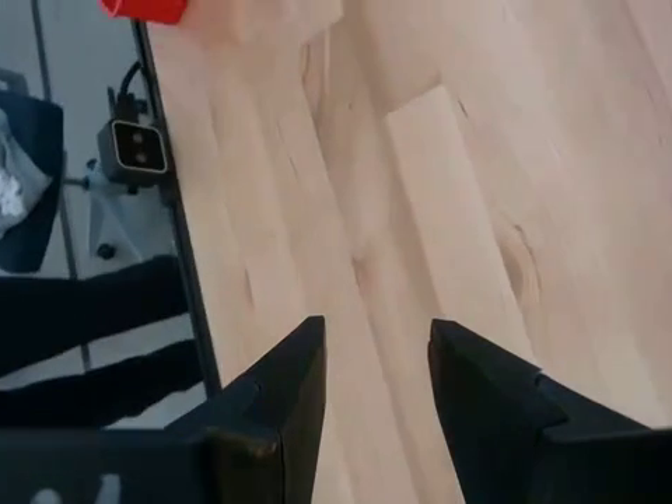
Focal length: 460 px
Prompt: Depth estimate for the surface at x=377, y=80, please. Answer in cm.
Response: around 29.3cm

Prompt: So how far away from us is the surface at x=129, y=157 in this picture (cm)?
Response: around 37.2cm

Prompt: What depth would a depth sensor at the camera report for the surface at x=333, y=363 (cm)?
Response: around 31.6cm

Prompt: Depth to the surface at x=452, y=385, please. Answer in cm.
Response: around 8.9cm

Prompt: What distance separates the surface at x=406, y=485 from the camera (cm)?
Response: around 28.7cm

